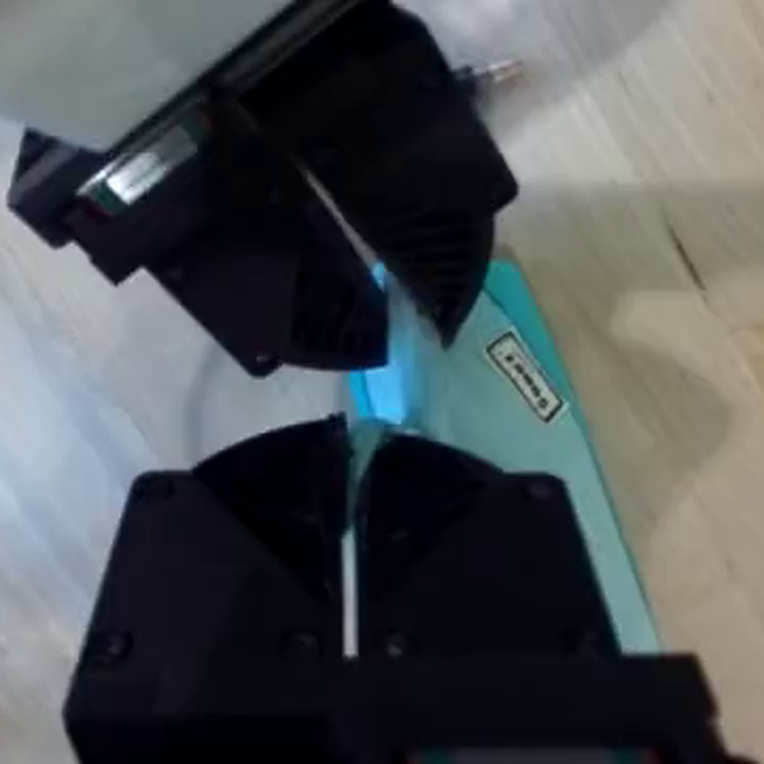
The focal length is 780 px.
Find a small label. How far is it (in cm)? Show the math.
Position in the image: (510, 357)
Edges: (497, 338), (554, 417)
Apparent size = sqrt((554 - 497)**2 + (417 - 338)**2) = 97 px
True size ~ 3.5 cm
Depth = focal length * true size / apparent size = 780 * 3.5 / 97 = 28.1 cm
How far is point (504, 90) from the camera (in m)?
0.290
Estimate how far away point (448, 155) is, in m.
0.184
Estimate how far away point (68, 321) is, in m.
0.330
